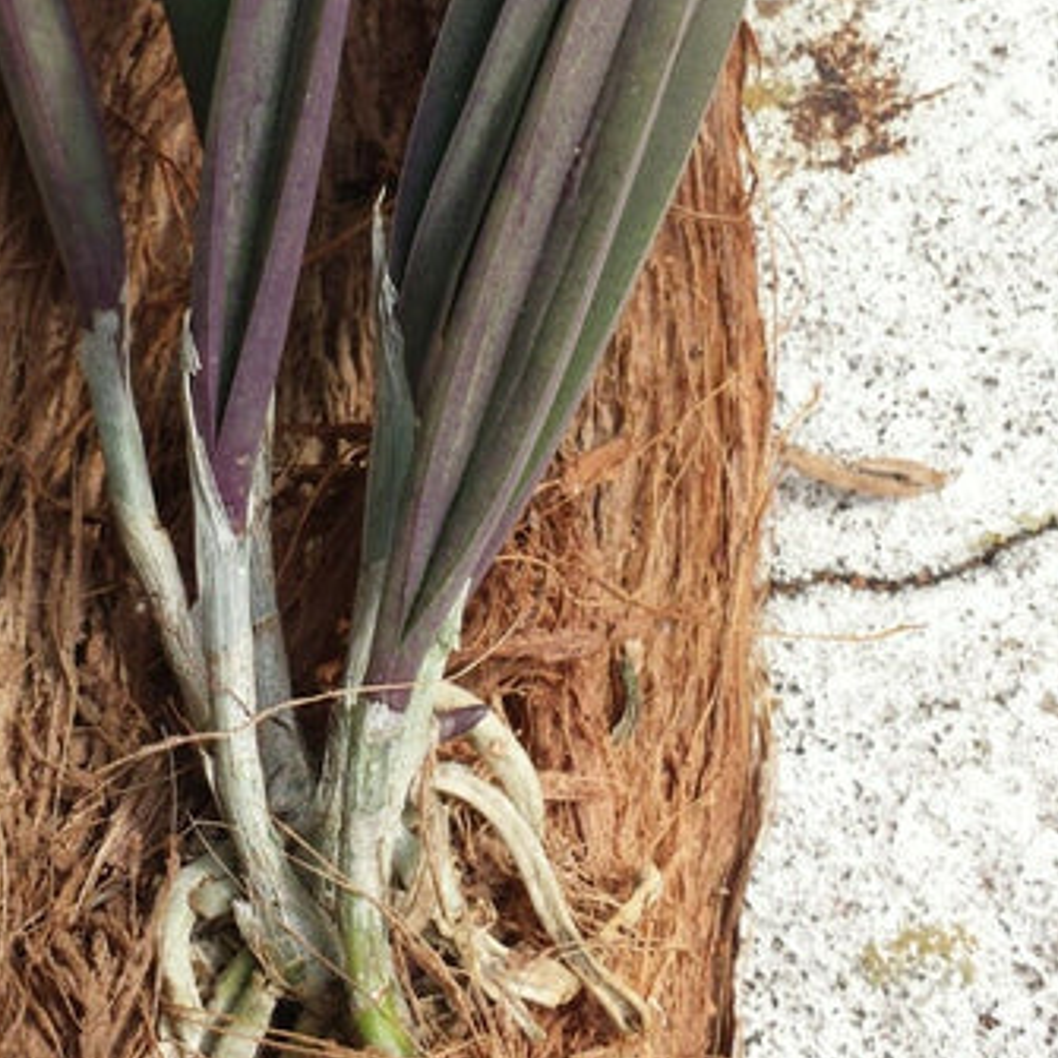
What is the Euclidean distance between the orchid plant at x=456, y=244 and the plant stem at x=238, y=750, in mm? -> 73 millimeters
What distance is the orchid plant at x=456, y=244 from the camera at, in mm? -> 365 millimeters
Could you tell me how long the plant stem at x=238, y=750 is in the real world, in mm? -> 79 millimeters
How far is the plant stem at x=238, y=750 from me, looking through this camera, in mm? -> 380 millimeters
